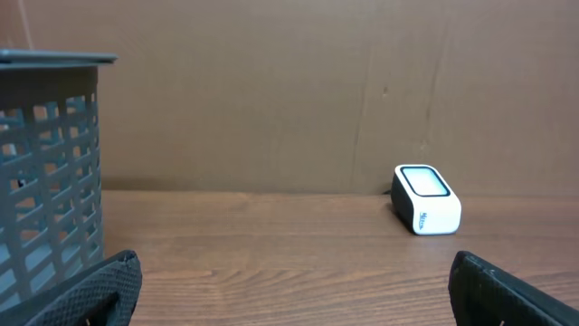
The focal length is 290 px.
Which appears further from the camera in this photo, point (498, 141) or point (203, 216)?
point (498, 141)

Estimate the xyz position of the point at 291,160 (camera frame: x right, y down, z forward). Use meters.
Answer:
(0.002, -0.007, 0.635)

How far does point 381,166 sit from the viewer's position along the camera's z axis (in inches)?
25.37

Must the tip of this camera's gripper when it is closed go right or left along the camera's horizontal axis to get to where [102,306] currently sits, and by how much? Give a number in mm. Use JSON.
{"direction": "left", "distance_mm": 49}

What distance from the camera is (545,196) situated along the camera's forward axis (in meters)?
0.684

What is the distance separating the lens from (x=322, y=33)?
0.553 meters

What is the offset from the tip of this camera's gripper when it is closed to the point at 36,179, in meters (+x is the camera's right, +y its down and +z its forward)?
(-0.202, -0.021, 0.137)

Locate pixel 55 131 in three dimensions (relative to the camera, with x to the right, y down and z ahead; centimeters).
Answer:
(-20.6, -2.8, 25.5)

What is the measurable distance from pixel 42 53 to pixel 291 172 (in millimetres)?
479

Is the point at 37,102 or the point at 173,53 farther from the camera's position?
the point at 173,53

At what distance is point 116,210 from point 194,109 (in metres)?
0.247

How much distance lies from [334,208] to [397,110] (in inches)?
9.52

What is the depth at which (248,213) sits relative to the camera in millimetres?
565

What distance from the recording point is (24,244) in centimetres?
22.8

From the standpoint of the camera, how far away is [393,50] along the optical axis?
22.27 inches

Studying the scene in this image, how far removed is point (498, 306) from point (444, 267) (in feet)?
1.387

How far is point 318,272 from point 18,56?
38.3 centimetres

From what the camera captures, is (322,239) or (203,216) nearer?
(322,239)

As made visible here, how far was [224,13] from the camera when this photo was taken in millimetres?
537

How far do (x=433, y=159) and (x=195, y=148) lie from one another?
517mm

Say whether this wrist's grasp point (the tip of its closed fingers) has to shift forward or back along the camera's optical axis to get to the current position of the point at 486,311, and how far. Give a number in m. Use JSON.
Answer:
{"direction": "back", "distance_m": 0.023}

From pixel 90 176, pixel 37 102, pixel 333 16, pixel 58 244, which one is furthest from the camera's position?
pixel 333 16

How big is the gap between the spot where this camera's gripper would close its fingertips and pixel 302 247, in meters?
0.385

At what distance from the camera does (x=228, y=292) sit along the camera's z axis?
372 millimetres

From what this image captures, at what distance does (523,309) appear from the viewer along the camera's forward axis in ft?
0.205

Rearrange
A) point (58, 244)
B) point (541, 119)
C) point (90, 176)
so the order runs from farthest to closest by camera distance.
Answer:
point (541, 119) > point (90, 176) > point (58, 244)

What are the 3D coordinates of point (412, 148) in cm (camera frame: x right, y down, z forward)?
(26.4, -3.5, 63.4)
